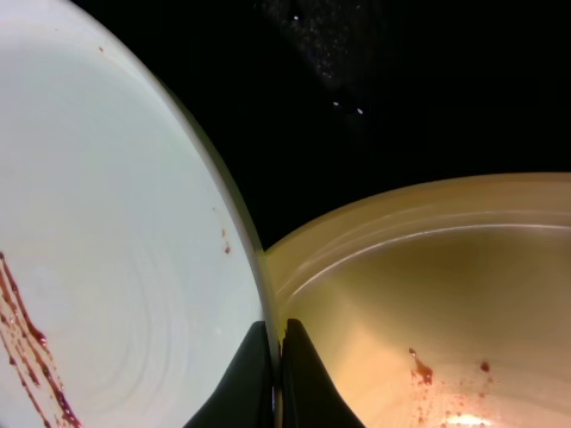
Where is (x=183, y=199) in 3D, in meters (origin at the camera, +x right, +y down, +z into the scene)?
(-0.029, -0.004, 0.110)

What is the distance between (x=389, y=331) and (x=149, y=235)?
0.244ft

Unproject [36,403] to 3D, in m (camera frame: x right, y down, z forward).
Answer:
(-0.097, 0.074, 0.145)

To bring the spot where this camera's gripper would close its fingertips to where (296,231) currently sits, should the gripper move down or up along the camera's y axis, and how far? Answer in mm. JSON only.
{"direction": "up", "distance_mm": 30}

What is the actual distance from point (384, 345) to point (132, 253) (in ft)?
0.260

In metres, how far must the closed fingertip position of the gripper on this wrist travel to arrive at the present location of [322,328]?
0.019

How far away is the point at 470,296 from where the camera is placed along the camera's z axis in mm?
98

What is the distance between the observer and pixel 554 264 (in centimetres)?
9.2

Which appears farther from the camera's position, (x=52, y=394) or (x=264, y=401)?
(x=52, y=394)

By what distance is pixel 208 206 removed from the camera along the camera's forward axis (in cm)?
10.8

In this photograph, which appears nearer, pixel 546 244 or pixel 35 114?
pixel 546 244

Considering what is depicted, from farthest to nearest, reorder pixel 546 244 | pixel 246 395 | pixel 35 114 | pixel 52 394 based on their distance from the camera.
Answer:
pixel 52 394 → pixel 35 114 → pixel 546 244 → pixel 246 395

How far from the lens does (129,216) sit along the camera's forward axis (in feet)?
0.384

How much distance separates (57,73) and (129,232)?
5.3 cm

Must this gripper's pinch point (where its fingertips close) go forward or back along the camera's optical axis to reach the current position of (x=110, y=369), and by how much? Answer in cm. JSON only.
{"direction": "forward", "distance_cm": 3.6}

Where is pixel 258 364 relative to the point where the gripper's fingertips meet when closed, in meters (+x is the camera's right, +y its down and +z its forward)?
(-0.001, -0.007, -0.025)

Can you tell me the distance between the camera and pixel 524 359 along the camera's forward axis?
95mm

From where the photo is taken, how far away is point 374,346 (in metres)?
0.105

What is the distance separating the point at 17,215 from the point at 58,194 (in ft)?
0.068

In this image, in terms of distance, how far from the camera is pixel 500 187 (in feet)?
0.294

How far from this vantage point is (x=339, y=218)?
10.1 cm

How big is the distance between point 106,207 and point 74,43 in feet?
0.161

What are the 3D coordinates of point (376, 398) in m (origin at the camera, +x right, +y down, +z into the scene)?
(0.025, 0.051, 0.108)

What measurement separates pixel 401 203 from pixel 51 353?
132 millimetres

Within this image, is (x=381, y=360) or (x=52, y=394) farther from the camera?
(x=52, y=394)

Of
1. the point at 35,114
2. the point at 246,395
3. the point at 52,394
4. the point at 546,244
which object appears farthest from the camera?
the point at 52,394

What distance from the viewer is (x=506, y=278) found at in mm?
95
